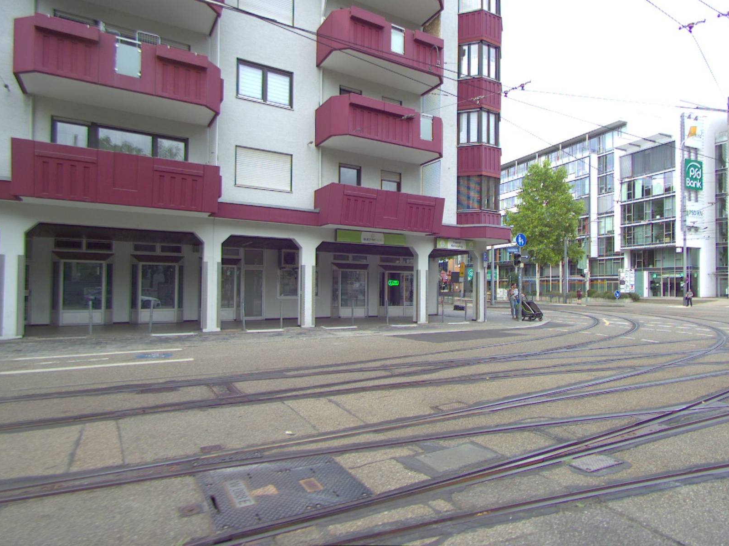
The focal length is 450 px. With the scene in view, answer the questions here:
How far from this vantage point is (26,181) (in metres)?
10.7

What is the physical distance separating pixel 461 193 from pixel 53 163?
14.4 meters

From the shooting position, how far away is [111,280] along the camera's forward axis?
52.9ft

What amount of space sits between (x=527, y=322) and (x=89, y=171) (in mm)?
14450

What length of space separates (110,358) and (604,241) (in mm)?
76211

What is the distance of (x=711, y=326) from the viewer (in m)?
15.1

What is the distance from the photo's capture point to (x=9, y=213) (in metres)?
11.5

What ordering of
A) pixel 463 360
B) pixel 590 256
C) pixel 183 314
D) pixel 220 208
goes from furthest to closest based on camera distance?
pixel 590 256 > pixel 183 314 > pixel 220 208 > pixel 463 360

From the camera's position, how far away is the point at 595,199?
71.7 m

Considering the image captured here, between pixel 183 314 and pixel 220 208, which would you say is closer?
pixel 220 208

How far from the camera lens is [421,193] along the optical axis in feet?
53.8

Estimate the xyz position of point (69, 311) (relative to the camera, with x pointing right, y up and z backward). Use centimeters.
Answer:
(-1000, -127, -1522)

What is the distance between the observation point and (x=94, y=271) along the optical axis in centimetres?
1556

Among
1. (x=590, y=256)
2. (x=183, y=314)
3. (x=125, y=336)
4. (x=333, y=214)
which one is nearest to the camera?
(x=125, y=336)

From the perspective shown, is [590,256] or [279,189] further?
[590,256]

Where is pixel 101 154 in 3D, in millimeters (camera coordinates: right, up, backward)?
(-6593, 2852, -11306)

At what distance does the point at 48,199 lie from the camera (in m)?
12.0

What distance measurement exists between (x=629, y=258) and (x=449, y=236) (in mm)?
60024

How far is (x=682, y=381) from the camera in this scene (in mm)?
6523

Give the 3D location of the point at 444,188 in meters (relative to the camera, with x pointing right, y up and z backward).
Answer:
(3.35, 3.39, -18.77)

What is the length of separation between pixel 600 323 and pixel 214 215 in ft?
45.2

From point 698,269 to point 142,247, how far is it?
67767mm

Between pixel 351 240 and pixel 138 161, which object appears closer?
pixel 138 161
